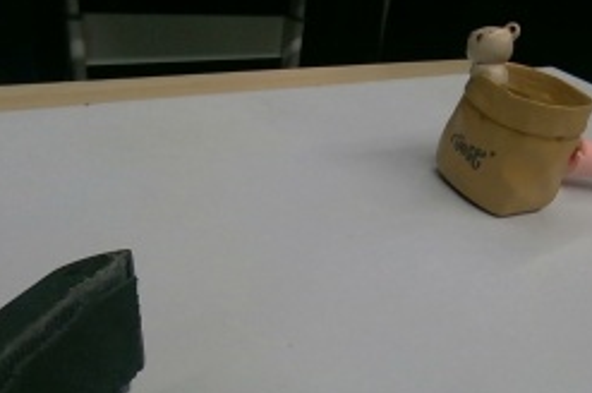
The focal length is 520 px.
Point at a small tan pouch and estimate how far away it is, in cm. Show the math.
Location: (518, 123)
Endpoints: (453, 114), (567, 165)
Size in the image = √((567 - 453)² + (165 - 114)²) = 125 px
Real size ≈ 7.8 cm
Depth = focal length × real size / size in the image = 520 × 7.8 / 125 = 32.4 cm
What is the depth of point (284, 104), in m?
0.420
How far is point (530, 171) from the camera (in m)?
0.317
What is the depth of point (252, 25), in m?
1.792
